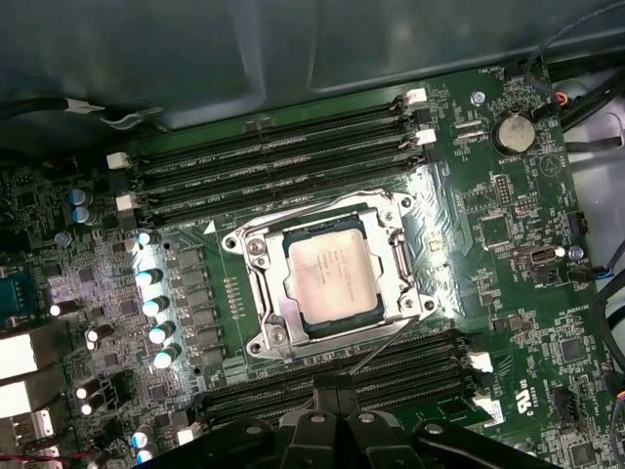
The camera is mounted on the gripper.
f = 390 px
Work out how far pixel (171, 328) is from the camera's viewpoint. Don't use digits.
One hundred ninety-seven millimetres

Work out how far the cpu seen at (332, 274) is from the camera's viewpoint. Don't use digits.
One hundred ninety-five millimetres

Work out how far the socket seen at (277, 334) is from the camera's viewpoint. Don't use digits.
One hundred ninety-six millimetres

Work out how far pixel (140, 45) is from the camera's viewpoint. Don't use digits.
One hundred twenty-five millimetres

Work out how far pixel (153, 275) is from the camera's viewpoint. Don't use digits.
One hundred ninety-three millimetres

Work out how far pixel (363, 140) is from the camera's viewpoint. Don't use digits.
Two hundred two millimetres

What's the range from the camera to pixel (431, 448)? Don't use digits.
One hundred one millimetres

For my depth test, please say which of pixel (234, 153) and pixel (109, 113) is the farther object.
Pixel (234, 153)

